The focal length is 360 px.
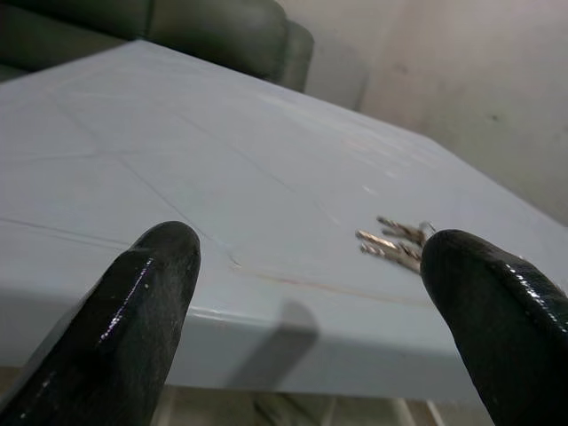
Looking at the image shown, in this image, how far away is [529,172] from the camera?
0.906m

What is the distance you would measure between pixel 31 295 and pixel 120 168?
0.119 m

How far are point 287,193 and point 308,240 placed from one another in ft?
0.227

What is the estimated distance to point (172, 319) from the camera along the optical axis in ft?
0.267

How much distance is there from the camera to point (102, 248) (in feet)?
0.512

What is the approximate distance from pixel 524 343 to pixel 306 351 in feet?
0.359

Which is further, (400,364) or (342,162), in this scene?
(342,162)

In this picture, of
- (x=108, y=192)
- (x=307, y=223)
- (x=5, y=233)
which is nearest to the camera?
(x=5, y=233)

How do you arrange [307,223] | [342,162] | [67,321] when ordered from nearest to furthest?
[67,321]
[307,223]
[342,162]

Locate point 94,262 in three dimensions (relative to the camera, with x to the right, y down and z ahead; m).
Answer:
(-0.080, 0.021, 0.146)

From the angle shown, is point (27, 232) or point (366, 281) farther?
point (366, 281)

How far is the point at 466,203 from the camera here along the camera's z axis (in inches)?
18.70

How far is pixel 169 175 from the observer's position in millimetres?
245

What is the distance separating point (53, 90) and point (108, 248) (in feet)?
0.760

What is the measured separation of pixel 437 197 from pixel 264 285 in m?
0.341

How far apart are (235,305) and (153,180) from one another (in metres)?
0.114

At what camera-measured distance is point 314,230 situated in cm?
24.9

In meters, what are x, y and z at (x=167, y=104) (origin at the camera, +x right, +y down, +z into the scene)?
(-0.137, -0.119, 0.401)

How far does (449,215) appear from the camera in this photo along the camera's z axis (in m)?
0.399

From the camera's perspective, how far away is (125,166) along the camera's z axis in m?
0.232

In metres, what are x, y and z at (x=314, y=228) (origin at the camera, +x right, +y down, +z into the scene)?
(0.017, 0.012, 0.252)

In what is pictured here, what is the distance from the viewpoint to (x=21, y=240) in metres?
0.142

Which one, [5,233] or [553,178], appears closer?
[5,233]
